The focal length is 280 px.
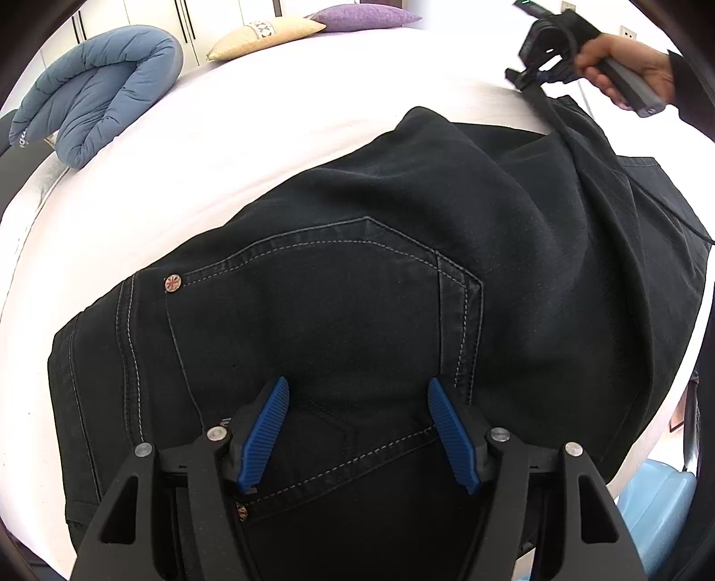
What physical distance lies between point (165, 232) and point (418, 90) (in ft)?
0.973

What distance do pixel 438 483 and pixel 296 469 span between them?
62mm

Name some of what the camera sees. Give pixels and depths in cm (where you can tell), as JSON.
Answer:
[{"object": "blue quilt", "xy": [98, 90]}, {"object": "black pants", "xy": [357, 291], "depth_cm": 12.1}, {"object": "white bed", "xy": [268, 133], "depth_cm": 21.0}, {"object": "back pocket", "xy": [322, 322], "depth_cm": 11.8}]

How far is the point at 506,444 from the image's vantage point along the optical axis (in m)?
0.066

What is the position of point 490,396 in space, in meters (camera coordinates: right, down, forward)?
(0.059, 0.041, 0.110)

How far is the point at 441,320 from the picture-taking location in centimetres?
11.9

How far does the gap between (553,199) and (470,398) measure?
13.8 cm

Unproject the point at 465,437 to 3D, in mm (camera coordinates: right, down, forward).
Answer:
(32, 41, 73)

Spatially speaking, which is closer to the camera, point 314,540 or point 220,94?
point 314,540

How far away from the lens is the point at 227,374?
0.383 feet

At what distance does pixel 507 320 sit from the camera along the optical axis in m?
0.114

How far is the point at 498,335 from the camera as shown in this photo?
0.115 metres

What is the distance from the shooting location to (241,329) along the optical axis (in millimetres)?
123

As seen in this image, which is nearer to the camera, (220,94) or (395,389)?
(395,389)

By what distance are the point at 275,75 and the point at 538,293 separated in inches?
18.76

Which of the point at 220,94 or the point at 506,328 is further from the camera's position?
the point at 220,94

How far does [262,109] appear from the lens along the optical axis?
0.243 m

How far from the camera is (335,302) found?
0.393 feet
